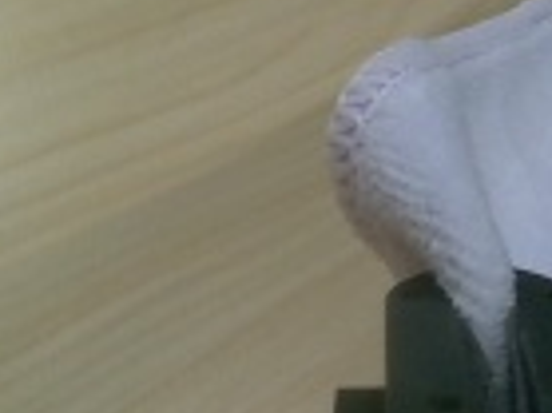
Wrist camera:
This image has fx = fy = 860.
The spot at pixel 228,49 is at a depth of 302mm.
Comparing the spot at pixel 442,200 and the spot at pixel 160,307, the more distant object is the spot at pixel 160,307.
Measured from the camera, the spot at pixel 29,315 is 216mm away.
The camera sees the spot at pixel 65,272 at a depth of 227mm.
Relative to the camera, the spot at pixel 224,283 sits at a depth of 232mm.
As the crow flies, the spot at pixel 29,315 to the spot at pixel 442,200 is 135mm.
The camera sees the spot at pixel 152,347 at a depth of 215mm.
